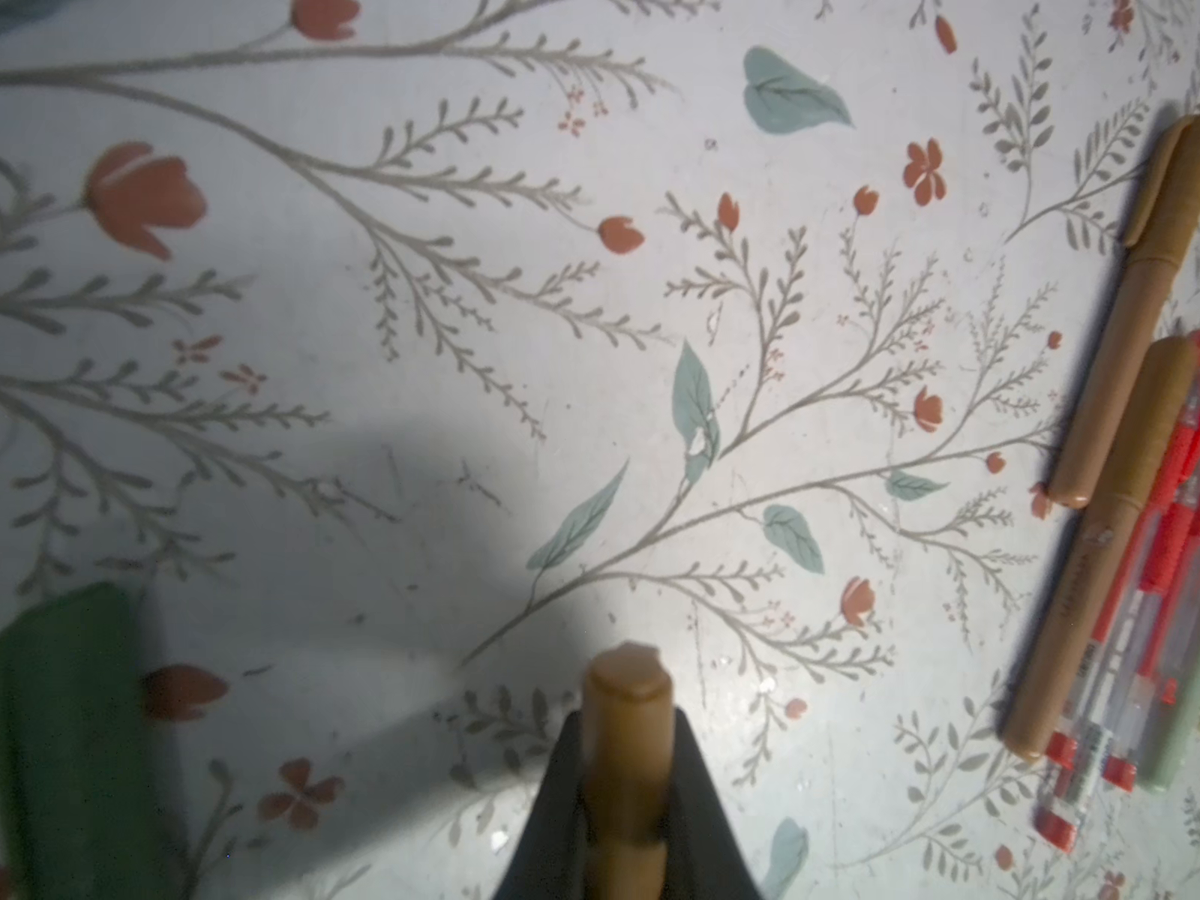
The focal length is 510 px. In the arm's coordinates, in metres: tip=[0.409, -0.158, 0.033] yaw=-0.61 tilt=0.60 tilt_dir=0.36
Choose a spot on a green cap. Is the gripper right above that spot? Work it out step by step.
Green cap: pixel (61, 724)
Spot straight below the gripper: (599, 704)
Gap right in the image ≈ -0.081 m
Gap up in the image ≈ 0.015 m, after correcting for the viewing angle (in raw pixels, the point is below the landing spot)
Image right, in the arm's axes = (cos(yaw), sin(yaw)) = (cos(-0.61), sin(-0.61)) = (0.820, -0.573)
Image up, in the arm's axes = (-sin(yaw), cos(yaw)) = (0.573, 0.820)
Move = gap right * image right + gap up * image up = -0.081 * (0.820, -0.573) + 0.015 * (0.573, 0.820) = (-0.058, 0.059) m
New position = tip + move = (0.409, -0.158) + (-0.058, 0.059) = (0.351, -0.099) m
Distance to move = sqrt((-0.058)^2 + 0.059^2) = 0.083 m
Lined up (within 0.02 m)? 0.083 >= 0.02, so no
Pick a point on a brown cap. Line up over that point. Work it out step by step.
Brown cap: pixel (625, 685)
Spot straight below the gripper: (599, 704)
Gap right in the image ≈ -0.009 m, after correcting for the viewing angle (in raw pixels, the point is right of the landing spot)
Gap up in the image ≈ 0.020 m
Image right, in the arm's axes = (cos(yaw), sin(yaw)) = (cos(-0.61), sin(-0.61)) = (0.820, -0.573)
Image up, in the arm's axes = (-sin(yaw), cos(yaw)) = (0.573, 0.820)
Move = gap right * image right + gap up * image up = -0.009 * (0.820, -0.573) + 0.020 * (0.573, 0.820) = (0.004, 0.022) m
New position = tip + move = (0.409, -0.158) + (0.004, 0.022) = (0.413, -0.136) m
Distance to move = sqrt(0.004^2 + 0.022^2) = 0.022 m
Lined up before moving (within 0.02 m)? 0.022 >= 0.02, so no
